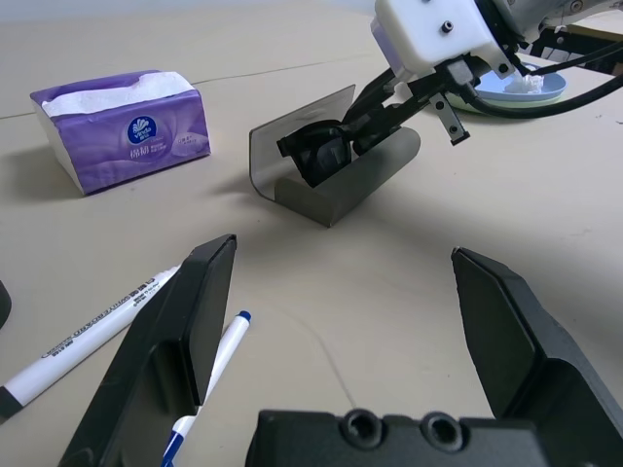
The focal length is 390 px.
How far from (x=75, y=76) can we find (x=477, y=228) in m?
0.577

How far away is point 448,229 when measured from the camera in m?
0.303

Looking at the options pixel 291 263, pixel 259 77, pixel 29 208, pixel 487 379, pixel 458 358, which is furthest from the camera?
pixel 259 77

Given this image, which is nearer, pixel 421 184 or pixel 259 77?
pixel 421 184

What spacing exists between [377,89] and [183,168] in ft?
0.633

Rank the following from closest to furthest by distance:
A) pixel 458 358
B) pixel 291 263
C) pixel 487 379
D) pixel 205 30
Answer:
pixel 487 379 < pixel 458 358 < pixel 291 263 < pixel 205 30

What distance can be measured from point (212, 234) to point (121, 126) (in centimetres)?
12.2

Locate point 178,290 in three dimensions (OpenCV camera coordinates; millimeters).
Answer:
(-31, 13, 91)

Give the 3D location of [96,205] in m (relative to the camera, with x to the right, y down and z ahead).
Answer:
(-0.178, -0.025, 0.316)

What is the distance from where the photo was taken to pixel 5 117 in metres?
0.440

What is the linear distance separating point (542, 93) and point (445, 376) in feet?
1.317

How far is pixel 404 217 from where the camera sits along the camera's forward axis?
313mm

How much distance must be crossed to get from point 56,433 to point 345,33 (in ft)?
2.659

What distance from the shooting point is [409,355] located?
218 mm

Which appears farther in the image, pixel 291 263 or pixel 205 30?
pixel 205 30

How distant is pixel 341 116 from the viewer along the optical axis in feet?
1.315

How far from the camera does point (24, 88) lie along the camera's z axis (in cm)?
50.9

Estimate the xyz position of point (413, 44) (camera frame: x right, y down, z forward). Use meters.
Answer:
(0.060, -0.112, 0.222)

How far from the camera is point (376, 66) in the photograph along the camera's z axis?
0.614m

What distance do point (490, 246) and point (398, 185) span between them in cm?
9.9

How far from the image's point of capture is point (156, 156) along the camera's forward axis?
0.346 metres

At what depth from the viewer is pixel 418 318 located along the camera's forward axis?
9.34 inches

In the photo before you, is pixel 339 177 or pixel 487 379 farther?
pixel 339 177
